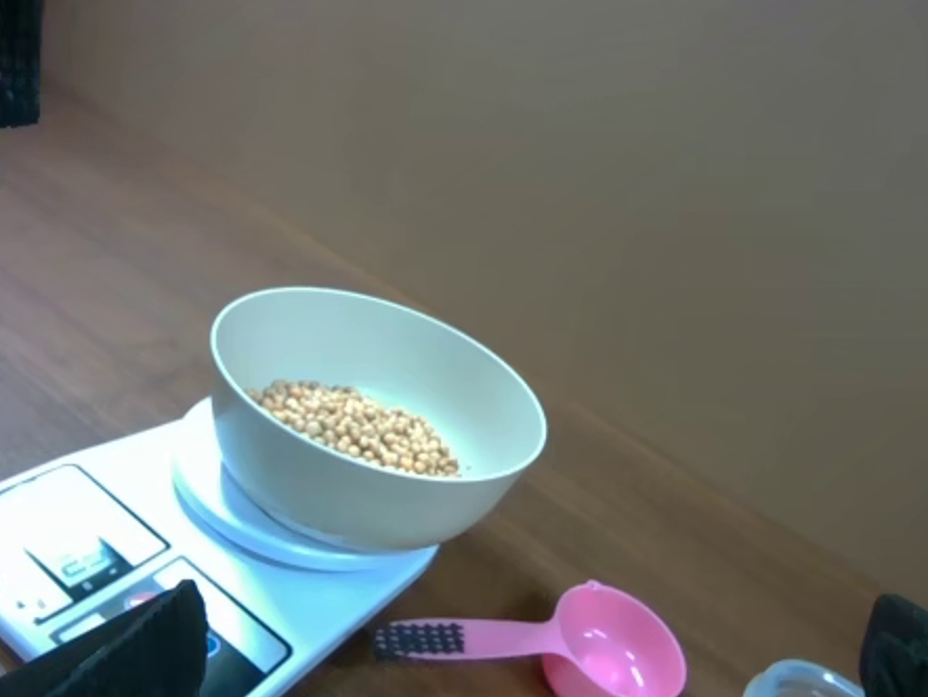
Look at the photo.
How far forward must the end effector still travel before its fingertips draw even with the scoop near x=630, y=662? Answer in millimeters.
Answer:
190 millimeters
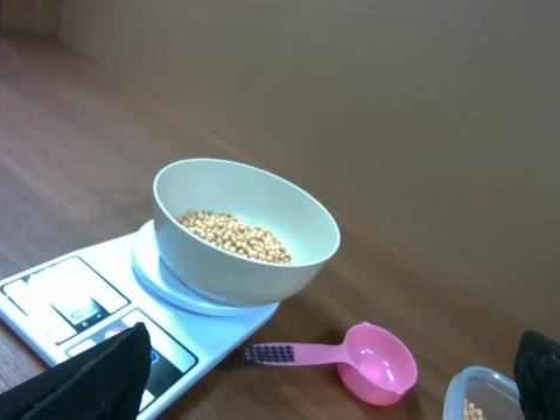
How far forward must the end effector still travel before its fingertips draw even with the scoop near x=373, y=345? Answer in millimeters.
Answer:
208 millimeters
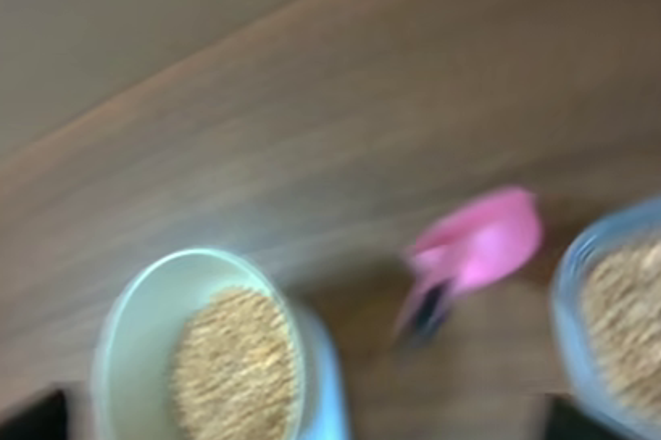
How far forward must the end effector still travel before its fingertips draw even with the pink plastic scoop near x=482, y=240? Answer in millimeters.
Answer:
219 millimeters
